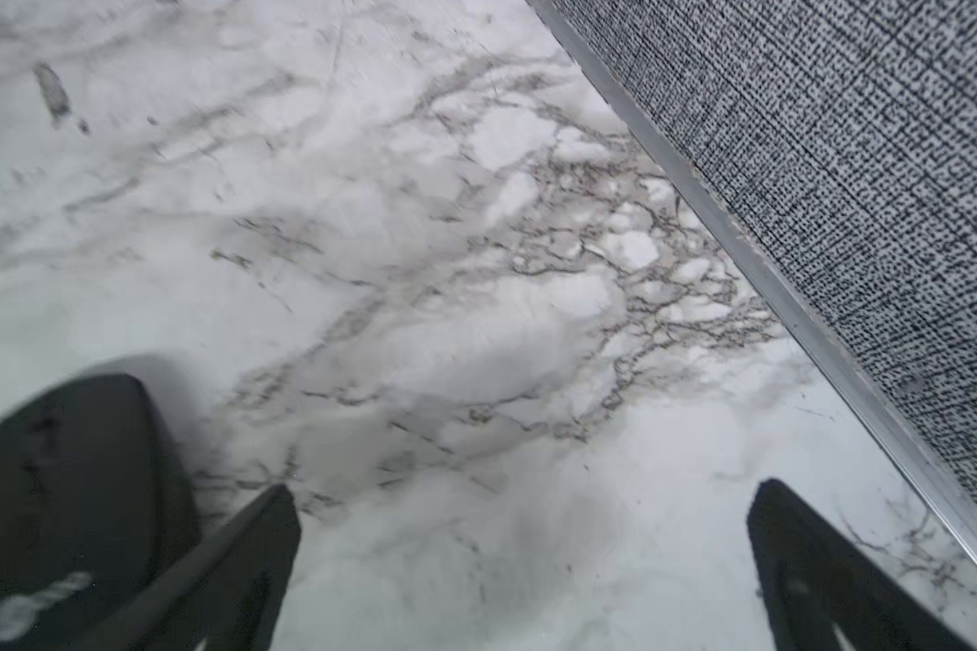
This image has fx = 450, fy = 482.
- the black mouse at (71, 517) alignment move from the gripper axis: 14 centimeters to the left, 4 centimeters down.
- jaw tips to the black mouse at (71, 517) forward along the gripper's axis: 3 centimeters.
